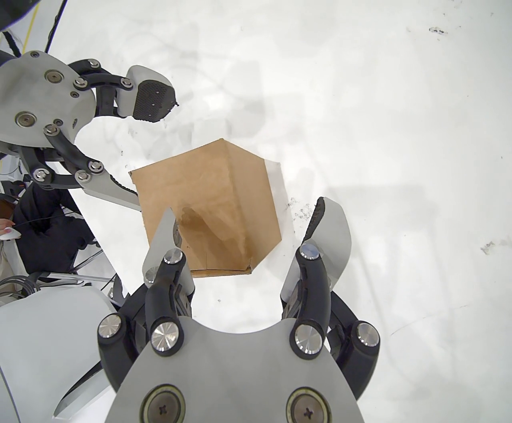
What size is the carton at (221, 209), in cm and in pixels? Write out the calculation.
Real span ≈ 12.2 cm
Endpoints: (146, 231), (285, 192)
Apparent span = √((285 − 146)² + (231 − 192)²) = 144 px
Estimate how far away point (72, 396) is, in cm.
26.0
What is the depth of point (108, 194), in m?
0.142
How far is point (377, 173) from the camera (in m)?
0.145
